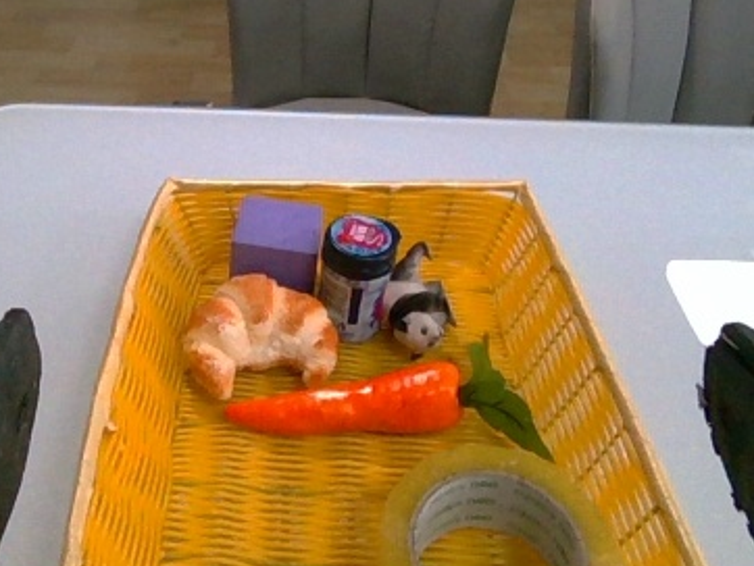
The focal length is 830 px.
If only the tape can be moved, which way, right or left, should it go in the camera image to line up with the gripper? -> left
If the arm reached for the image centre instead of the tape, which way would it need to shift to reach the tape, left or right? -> right
